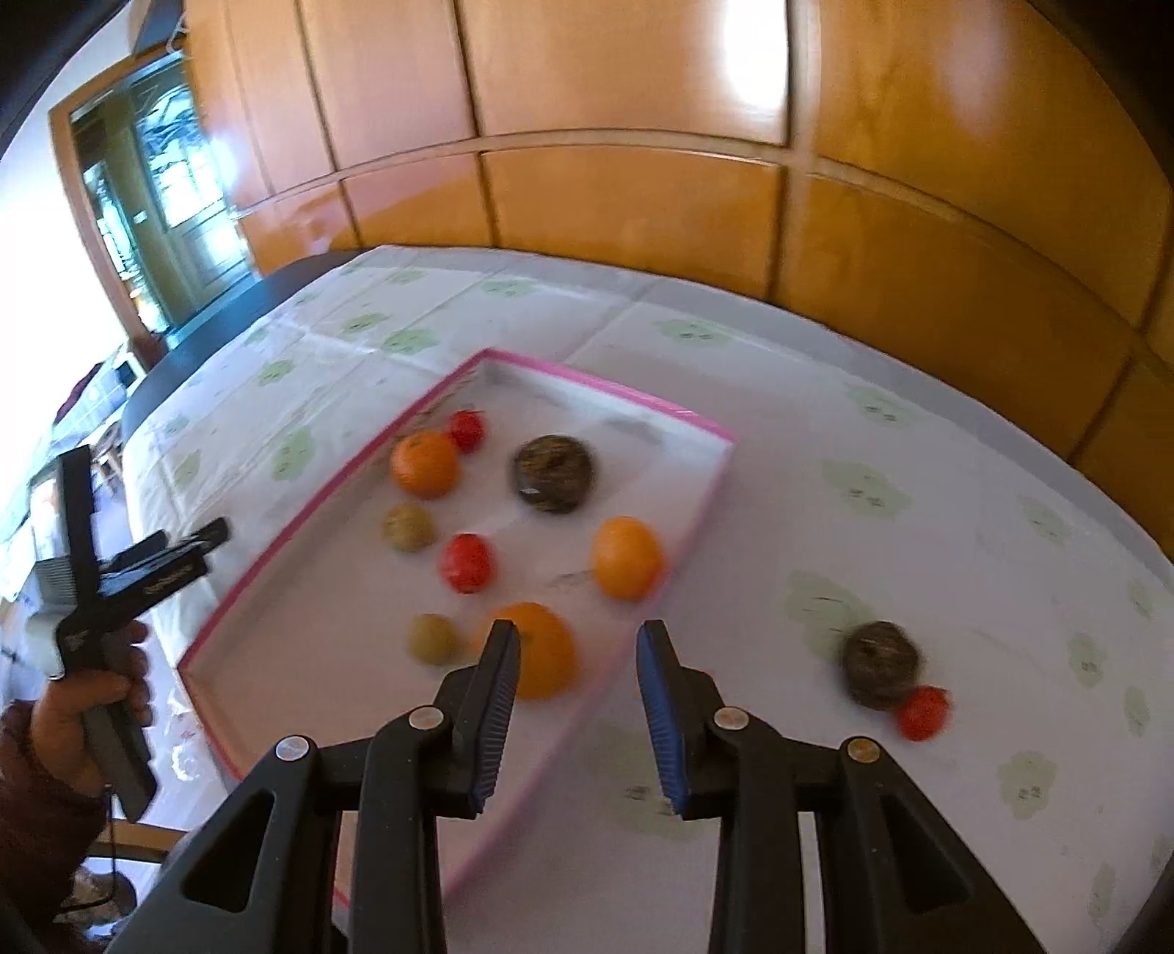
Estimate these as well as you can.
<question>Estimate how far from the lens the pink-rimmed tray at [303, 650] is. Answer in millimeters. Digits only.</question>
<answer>205</answer>
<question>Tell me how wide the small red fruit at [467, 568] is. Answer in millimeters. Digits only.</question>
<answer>28</answer>
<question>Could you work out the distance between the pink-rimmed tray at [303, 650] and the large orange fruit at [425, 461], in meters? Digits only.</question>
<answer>0.13</answer>
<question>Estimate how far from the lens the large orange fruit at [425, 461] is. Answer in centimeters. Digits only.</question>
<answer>24</answer>
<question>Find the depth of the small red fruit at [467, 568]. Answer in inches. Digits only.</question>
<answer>8</answer>
